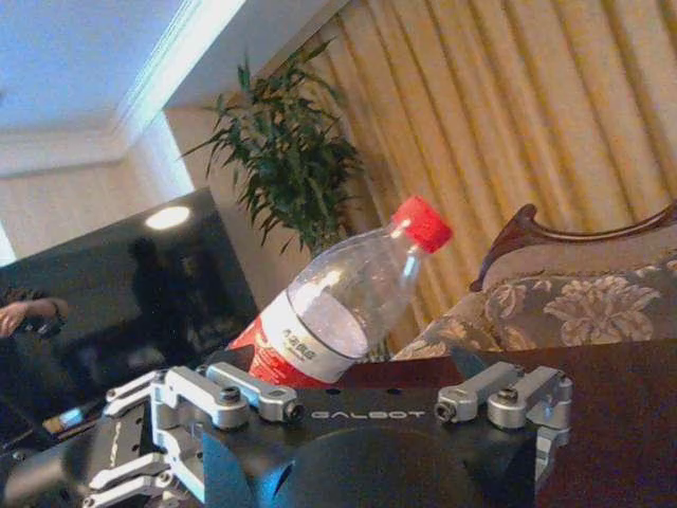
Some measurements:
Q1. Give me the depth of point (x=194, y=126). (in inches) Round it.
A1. 112 inches

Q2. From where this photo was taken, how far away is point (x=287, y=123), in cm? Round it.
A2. 230 centimetres

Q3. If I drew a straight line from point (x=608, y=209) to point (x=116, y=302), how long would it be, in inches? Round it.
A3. 103 inches

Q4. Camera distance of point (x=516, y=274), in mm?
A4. 1565 millimetres

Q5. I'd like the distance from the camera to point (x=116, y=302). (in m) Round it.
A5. 2.37 metres

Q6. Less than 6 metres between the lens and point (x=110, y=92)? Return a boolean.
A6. True

